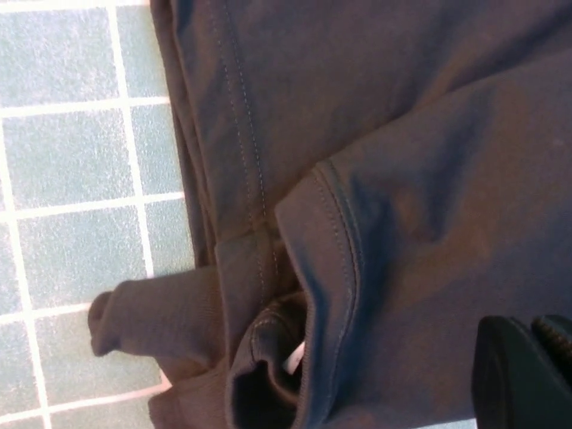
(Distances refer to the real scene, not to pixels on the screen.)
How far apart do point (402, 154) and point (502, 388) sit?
0.446 feet

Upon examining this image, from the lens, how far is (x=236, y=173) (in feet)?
0.76

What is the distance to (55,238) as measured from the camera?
222mm

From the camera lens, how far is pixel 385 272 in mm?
217

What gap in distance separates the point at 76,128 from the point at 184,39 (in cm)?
5.7

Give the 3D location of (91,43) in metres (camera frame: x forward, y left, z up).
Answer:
(0.222, 0.078, 0.068)

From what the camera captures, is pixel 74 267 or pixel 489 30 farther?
pixel 489 30

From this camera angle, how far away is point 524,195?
0.711ft

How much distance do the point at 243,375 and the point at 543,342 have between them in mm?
130

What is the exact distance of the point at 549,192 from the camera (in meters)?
0.22

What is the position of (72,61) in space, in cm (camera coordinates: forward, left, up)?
(22.1, 8.5, 6.1)

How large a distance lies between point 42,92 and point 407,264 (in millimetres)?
161

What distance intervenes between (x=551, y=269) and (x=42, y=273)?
0.677 ft

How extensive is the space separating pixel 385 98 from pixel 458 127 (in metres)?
0.04

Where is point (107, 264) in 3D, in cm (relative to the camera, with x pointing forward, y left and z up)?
(22.6, 7.3, -2.0)

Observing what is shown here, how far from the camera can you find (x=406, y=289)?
0.22 meters

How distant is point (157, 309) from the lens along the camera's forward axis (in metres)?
0.22

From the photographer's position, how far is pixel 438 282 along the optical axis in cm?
21.6

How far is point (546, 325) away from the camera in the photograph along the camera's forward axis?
0.11m

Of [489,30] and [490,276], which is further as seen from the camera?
[489,30]
